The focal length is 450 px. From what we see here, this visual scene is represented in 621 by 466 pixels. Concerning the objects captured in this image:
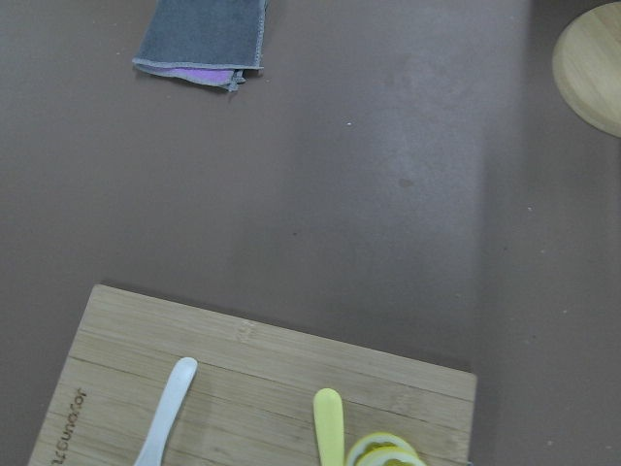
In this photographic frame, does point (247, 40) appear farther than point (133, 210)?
Yes

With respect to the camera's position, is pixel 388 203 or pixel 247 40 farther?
pixel 247 40

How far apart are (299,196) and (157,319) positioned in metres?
0.165

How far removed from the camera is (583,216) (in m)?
0.391

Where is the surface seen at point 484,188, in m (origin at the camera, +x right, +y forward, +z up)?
(0.157, 0.406, 0.039)

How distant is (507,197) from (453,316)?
0.119m

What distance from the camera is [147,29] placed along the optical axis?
18.96 inches

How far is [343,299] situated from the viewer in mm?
388

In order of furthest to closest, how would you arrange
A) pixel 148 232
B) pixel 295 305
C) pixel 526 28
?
pixel 526 28 → pixel 148 232 → pixel 295 305

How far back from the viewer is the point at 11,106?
1.574 ft

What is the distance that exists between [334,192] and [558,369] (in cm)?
23.6

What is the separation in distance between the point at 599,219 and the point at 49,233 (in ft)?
1.652

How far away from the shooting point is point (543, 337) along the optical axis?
1.195ft

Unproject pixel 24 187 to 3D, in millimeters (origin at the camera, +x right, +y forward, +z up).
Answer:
(-288, 449, 44)

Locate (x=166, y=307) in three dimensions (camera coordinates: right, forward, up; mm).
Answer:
(-124, 382, -64)

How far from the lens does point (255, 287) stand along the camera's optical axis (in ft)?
1.305

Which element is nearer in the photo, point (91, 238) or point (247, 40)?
point (91, 238)

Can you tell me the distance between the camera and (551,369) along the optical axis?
35.6 cm

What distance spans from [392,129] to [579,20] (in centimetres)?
21.4

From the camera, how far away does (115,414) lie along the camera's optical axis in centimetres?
35.9

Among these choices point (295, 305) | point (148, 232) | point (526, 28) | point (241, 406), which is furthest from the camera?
point (526, 28)

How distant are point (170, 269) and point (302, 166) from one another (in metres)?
0.156

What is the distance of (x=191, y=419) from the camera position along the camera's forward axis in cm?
35.3
